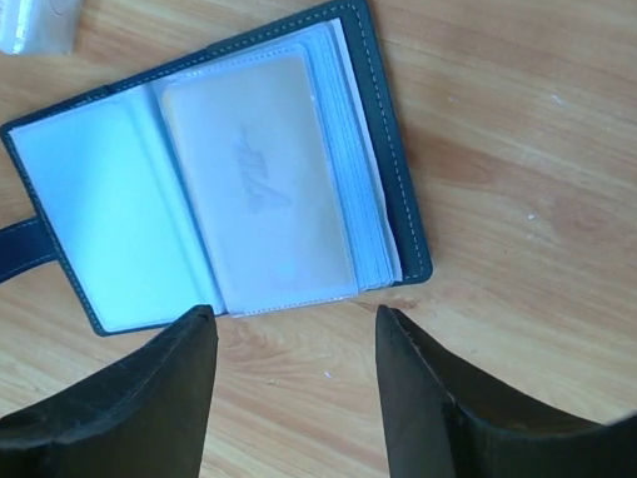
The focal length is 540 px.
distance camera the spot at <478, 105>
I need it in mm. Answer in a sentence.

The spot at <478, 105> sits about 185 millimeters away.

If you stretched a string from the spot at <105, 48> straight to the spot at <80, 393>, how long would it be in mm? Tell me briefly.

161 millimeters

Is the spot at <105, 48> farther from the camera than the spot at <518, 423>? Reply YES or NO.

YES

